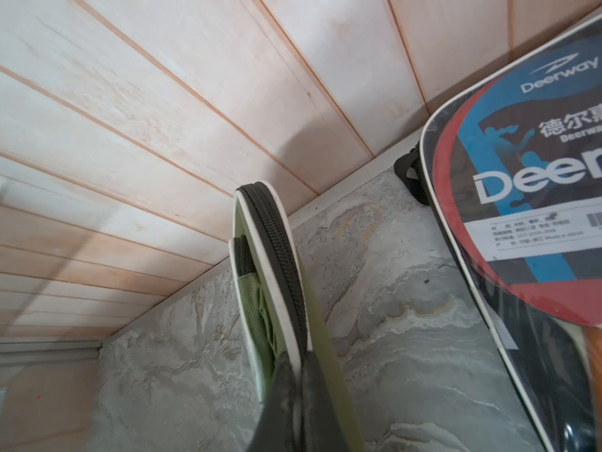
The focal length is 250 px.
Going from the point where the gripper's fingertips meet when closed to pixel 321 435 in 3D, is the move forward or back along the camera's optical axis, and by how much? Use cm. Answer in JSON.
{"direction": "back", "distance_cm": 4.2}

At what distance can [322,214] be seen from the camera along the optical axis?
28.0cm

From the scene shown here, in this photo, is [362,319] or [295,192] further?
[295,192]

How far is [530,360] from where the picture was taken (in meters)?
0.132

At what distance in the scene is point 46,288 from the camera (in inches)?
15.52

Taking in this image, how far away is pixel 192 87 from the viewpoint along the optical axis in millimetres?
190

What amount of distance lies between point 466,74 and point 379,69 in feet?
0.258

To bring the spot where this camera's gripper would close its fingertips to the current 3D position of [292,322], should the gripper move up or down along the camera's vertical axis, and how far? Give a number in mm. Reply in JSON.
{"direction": "up", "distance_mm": 19}

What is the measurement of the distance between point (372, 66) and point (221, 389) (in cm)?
35.5

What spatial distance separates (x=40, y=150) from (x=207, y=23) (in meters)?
0.179

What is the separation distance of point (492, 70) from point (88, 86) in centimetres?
31.4

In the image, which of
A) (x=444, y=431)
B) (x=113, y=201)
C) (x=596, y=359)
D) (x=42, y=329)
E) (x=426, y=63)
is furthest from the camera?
(x=42, y=329)

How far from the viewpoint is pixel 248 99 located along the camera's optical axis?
0.668 feet

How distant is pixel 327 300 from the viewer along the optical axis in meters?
0.247

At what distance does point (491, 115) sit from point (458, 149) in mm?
28

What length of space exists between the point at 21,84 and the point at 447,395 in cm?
35.2

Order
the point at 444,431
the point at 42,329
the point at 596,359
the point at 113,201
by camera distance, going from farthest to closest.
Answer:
the point at 42,329 → the point at 113,201 → the point at 444,431 → the point at 596,359

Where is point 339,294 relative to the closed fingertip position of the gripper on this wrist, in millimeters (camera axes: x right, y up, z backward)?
(31, -11, -146)

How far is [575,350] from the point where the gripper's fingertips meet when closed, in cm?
13.2

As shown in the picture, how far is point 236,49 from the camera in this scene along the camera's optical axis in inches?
6.82

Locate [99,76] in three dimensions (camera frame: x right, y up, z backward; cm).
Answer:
(-14.0, 9.7, -17.5)

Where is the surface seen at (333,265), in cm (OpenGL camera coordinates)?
(3.2, -3.7, -25.4)

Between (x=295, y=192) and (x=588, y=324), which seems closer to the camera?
(x=588, y=324)

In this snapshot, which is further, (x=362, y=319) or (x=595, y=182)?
(x=362, y=319)

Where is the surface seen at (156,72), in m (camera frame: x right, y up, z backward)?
(-0.102, 0.101, -0.178)

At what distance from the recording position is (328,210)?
276 millimetres

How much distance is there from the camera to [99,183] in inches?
9.90
